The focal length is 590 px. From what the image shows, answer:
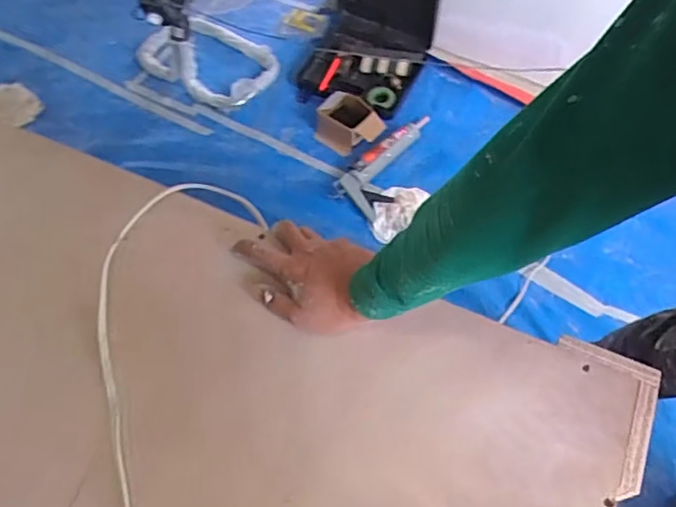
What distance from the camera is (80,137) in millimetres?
1730

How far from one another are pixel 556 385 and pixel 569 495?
10.0 centimetres

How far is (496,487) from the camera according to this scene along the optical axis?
1.822 ft

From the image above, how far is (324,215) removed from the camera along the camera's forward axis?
1.583m

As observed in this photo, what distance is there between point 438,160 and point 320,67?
489 mm

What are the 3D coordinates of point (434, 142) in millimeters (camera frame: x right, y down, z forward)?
(276, -320, 1664)

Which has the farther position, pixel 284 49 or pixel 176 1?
pixel 284 49

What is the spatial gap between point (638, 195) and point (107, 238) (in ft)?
1.850

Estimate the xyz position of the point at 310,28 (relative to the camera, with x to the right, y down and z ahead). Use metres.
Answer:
(-0.092, -0.767, 1.983)

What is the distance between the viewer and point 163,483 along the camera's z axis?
54.8 cm

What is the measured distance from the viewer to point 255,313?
645 millimetres

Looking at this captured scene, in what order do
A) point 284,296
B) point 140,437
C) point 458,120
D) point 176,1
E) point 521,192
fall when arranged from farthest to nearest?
point 458,120
point 176,1
point 284,296
point 140,437
point 521,192

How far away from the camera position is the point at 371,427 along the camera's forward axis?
58.4cm

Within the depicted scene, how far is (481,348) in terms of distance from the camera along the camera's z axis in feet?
2.039

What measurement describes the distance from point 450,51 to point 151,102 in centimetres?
95.7

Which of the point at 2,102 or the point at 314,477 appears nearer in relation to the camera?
the point at 314,477

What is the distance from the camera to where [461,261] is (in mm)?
450

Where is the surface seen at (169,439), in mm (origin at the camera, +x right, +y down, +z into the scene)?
(-147, 163, 564)

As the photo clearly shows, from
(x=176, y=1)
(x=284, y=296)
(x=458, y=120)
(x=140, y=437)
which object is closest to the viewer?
(x=140, y=437)

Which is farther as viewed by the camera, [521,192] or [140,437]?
[140,437]

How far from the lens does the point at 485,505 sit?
551 millimetres

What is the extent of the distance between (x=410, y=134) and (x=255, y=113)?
46.2 centimetres

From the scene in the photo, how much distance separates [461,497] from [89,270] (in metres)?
0.458
